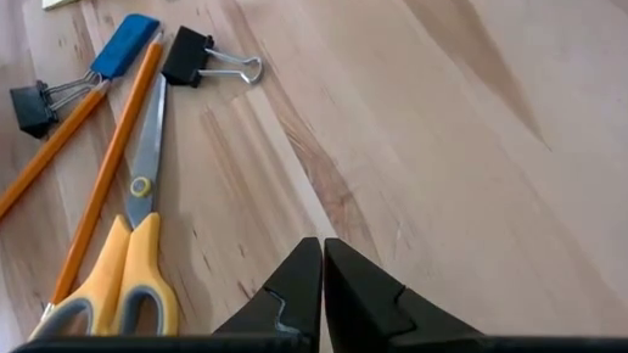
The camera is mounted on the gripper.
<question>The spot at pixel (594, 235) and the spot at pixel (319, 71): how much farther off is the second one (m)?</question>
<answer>0.048</answer>
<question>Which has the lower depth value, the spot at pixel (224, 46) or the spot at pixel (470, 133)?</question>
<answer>spot at pixel (470, 133)</answer>
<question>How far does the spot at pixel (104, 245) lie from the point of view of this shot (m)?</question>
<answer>0.188</answer>
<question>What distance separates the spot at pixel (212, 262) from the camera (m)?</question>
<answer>0.186</answer>
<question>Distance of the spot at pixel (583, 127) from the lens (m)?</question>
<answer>0.179</answer>
